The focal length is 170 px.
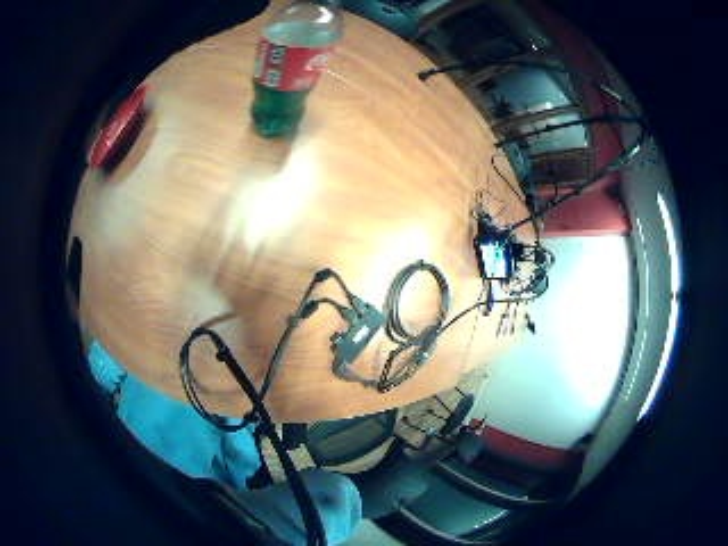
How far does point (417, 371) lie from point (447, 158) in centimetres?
53.6

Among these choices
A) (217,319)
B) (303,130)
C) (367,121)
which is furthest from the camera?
(367,121)

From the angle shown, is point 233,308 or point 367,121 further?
point 367,121

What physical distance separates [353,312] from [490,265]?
41.8cm

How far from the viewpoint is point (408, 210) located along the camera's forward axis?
310 mm

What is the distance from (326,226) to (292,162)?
0.334ft

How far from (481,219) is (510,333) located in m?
0.78

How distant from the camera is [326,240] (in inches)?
9.02

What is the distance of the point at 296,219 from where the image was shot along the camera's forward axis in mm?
207

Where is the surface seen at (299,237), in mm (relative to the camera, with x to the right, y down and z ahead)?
(-90, -33, 210)

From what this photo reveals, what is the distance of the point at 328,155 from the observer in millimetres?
226

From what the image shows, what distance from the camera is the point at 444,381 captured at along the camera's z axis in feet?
1.32

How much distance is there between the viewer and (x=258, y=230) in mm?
182

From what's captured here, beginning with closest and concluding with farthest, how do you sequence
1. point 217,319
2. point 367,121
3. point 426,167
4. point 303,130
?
point 217,319 < point 303,130 < point 367,121 < point 426,167

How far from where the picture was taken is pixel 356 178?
0.826ft

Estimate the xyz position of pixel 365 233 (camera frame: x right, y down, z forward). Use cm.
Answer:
(-0.7, -4.6, 26.2)

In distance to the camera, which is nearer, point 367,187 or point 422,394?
point 367,187

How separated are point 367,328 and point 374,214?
0.583ft

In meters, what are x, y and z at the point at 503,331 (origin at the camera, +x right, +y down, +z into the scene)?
(0.665, 0.337, 0.671)

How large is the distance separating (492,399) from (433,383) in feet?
15.36

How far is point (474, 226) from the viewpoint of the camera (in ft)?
1.49

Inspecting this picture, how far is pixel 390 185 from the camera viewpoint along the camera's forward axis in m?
0.29

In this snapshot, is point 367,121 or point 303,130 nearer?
point 303,130
